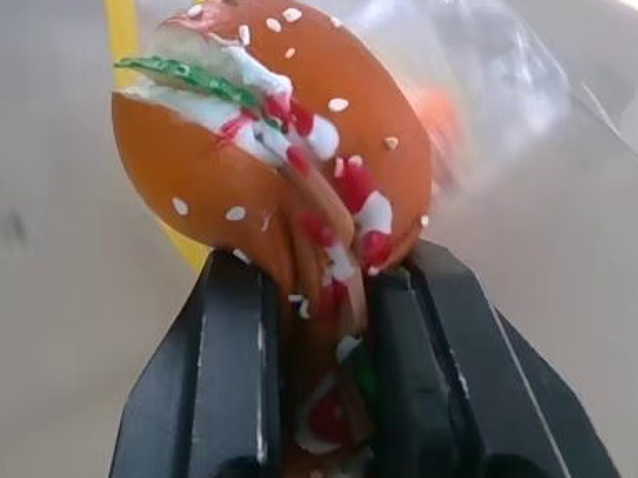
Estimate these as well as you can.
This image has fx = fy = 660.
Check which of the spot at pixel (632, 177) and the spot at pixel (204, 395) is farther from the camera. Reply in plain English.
Of the two, the spot at pixel (632, 177) and the spot at pixel (204, 395), the farther is the spot at pixel (632, 177).
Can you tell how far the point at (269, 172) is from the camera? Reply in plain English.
The point at (269, 172) lies at roughly 2.8 inches from the camera.
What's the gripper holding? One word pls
Burger
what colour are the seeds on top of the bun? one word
White
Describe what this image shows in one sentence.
A dark gripper is squeezing a toy-like burger with an orange-brown, seeded bun and red, white and green filling, with a clear plastic bag behind it on a pale surface.
